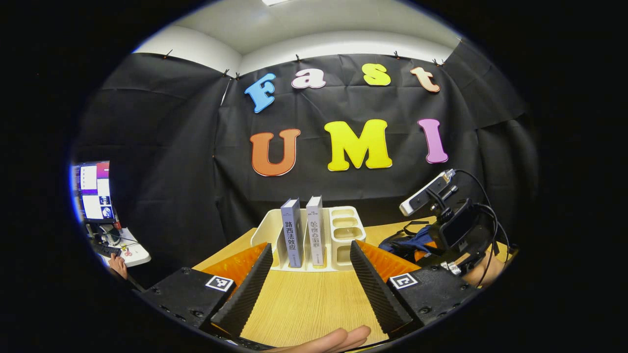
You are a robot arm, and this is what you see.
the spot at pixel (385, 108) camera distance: 731 millimetres.
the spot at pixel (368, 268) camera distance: 91 millimetres.
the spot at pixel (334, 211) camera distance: 556 millimetres.
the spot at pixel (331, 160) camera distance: 791 millimetres.
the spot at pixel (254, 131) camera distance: 839 millimetres.
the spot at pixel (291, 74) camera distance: 830 millimetres.
